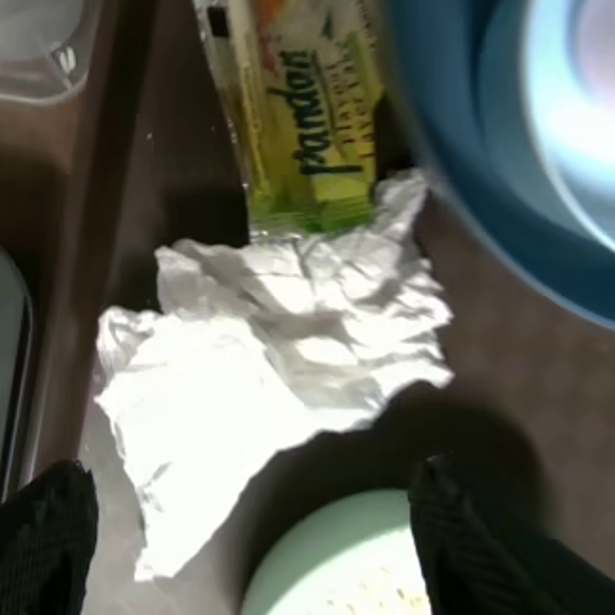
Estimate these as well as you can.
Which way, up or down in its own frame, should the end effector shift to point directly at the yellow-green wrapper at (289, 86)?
up
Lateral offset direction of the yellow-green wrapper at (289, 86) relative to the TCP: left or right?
right
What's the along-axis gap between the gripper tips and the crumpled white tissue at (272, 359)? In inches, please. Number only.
2.9
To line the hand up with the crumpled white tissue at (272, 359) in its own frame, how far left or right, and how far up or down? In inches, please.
0.3 right, 1.0 down
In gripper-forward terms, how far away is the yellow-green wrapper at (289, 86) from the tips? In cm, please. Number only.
11.7
